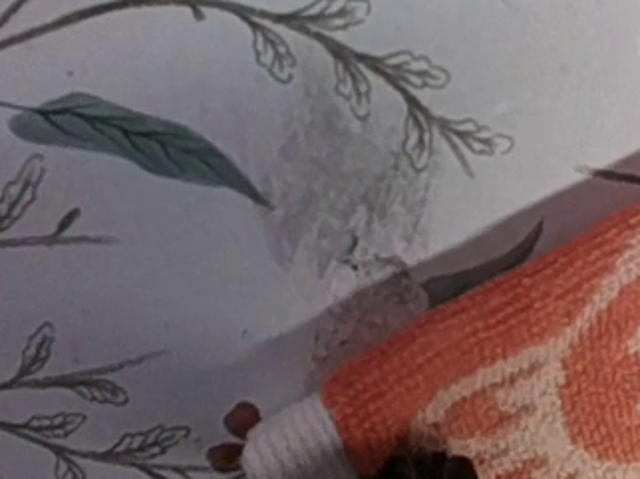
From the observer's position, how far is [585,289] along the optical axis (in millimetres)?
94

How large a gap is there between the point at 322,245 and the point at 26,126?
43 millimetres

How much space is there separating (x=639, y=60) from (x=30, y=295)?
0.096 m

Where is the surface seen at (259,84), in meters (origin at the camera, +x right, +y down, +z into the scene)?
(-0.008, -0.020, 0.086)

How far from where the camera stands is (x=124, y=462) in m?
0.095

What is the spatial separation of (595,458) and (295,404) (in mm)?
49

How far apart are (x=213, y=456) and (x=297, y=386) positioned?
0.66 inches

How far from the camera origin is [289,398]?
0.097m

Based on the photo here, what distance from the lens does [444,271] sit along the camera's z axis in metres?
0.096

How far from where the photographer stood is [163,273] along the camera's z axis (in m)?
0.090

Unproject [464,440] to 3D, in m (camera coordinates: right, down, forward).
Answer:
(0.020, 0.030, 0.096)

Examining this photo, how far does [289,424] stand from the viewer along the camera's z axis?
0.094m

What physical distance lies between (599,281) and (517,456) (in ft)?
0.098

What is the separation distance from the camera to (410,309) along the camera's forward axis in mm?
97

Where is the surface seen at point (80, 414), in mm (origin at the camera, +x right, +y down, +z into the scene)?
(-35, 26, 93)

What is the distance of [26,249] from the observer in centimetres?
8.7

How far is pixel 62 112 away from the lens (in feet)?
0.273

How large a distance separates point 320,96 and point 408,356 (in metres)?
0.038
